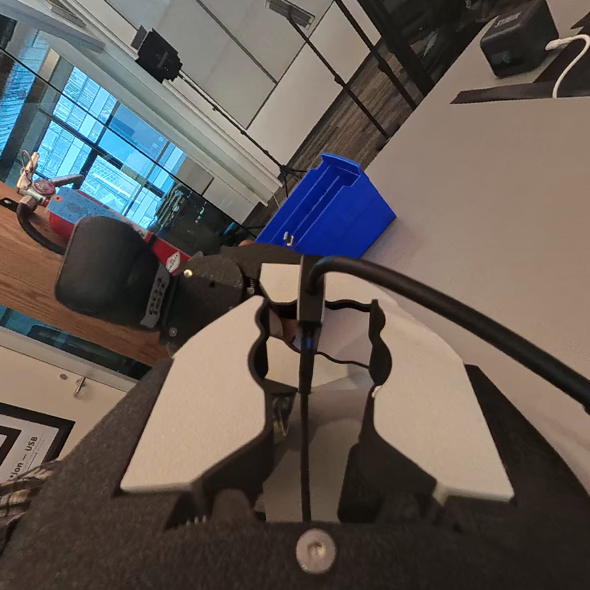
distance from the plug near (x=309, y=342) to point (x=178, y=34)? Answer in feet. 17.7
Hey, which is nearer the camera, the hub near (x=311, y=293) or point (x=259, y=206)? hub near (x=311, y=293)
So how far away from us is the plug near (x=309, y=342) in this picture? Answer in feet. 0.5
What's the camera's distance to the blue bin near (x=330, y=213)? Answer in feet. 1.6
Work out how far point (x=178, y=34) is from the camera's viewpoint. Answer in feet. 14.3
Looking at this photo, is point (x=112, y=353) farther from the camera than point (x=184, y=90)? Nope
